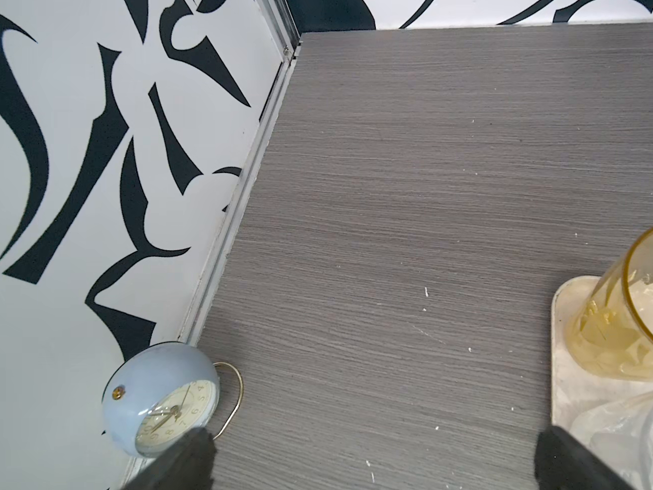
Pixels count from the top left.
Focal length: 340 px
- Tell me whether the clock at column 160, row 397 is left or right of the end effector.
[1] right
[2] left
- 2
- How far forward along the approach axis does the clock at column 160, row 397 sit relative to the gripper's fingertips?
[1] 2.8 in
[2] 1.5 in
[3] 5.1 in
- 3
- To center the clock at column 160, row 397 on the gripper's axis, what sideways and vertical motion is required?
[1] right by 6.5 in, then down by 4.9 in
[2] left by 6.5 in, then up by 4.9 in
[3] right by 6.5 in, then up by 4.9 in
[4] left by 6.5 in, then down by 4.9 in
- 4
